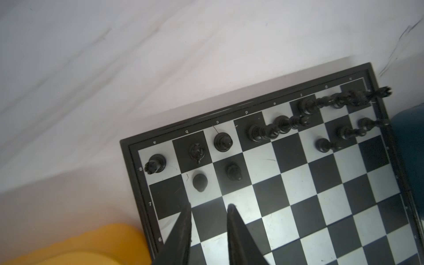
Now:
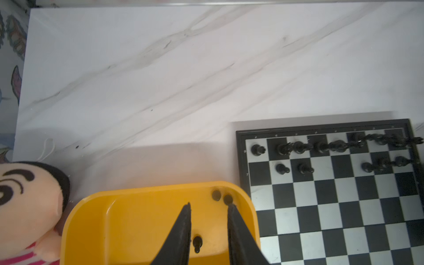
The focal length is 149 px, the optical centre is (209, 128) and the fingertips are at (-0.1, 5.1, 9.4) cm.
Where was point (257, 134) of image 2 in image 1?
[154, 137]
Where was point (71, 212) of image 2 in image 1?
out of view
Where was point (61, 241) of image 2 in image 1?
out of view
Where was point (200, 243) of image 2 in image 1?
out of view
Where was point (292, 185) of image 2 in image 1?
[222, 201]
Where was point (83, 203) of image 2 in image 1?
out of view
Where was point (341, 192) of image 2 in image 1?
[291, 189]
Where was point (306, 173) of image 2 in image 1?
[239, 176]
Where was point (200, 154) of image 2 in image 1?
[80, 185]
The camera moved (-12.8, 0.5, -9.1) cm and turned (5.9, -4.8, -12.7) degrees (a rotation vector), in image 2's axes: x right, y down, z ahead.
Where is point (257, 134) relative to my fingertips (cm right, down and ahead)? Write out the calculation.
Match in image 1: (154, 137)
Lens distortion: small
Corrected for the turn = (154, 137) rotated by (-5.9, 4.8, 12.7) degrees = (165, 141)
Shift in x = 165 − 257 = -92 px
Pixels from centre = 165 − 209 = -44 px
Depth = (focal length × move right − pixels from centre × move ahead) ÷ shift = (149 × (-12.8) − (-44) × (-9.1)) ÷ (-92) = (-1907.2 − 400.4) ÷ (-92) = -2307.6 ÷ (-92) = 25.1 cm
Right of the camera ≈ 8.0 cm
Down from the camera ≈ 0.8 cm
Offset = (right, down, depth) − fingertips = (8.0, 0.8, 25.1) − (-0.1, 5.1, 9.4) = (8.1, -4.3, 15.7) cm
Between the fingers? no
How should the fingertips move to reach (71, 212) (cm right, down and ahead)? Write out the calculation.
Match in image 1: out of view, so can't triangulate
Estimated depth ≈ 18.6 cm
Right of the camera ≈ -17.3 cm
Down from the camera ≈ 9.9 cm
Offset = (right, down, depth) − fingertips = (-17.3, 9.9, 18.6) − (-0.1, 5.1, 9.4) = (-17.2, 4.8, 9.2) cm
Between the fingers? no
